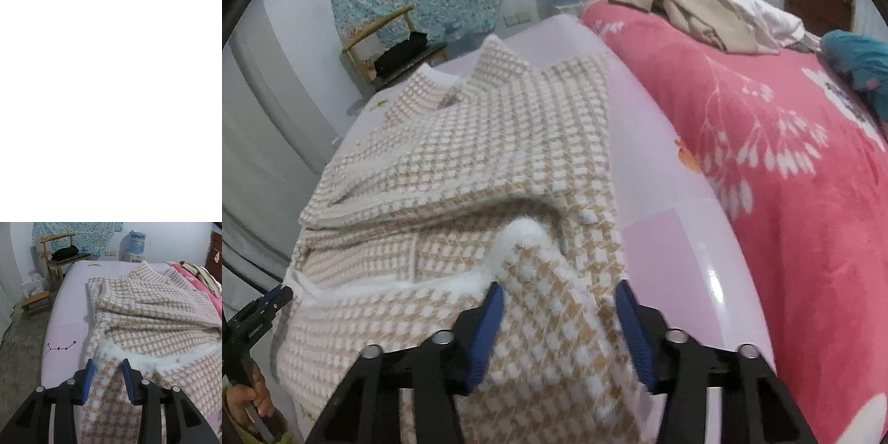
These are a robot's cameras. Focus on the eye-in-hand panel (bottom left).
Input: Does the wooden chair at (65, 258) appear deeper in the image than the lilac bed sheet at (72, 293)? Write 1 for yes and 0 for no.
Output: 1
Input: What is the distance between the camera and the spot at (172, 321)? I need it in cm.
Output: about 16.6 cm
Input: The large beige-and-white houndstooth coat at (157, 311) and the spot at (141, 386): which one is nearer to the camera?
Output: the spot at (141, 386)
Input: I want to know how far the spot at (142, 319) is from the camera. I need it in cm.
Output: about 16.6 cm
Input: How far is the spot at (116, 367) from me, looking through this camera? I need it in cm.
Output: about 11.0 cm
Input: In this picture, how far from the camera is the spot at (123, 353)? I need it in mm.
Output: about 126 mm
